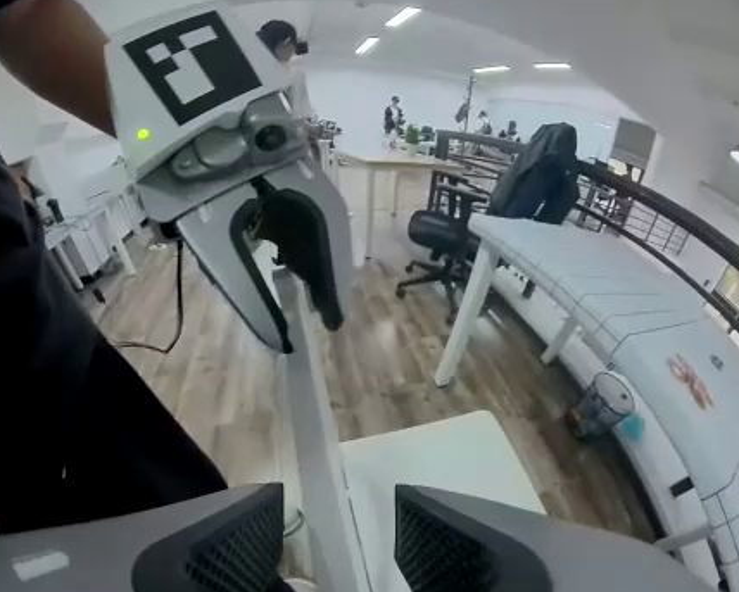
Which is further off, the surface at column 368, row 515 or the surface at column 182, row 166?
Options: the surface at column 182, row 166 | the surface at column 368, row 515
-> the surface at column 368, row 515
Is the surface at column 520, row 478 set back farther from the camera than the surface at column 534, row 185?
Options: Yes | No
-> No
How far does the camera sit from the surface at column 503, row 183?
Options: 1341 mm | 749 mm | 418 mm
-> 1341 mm
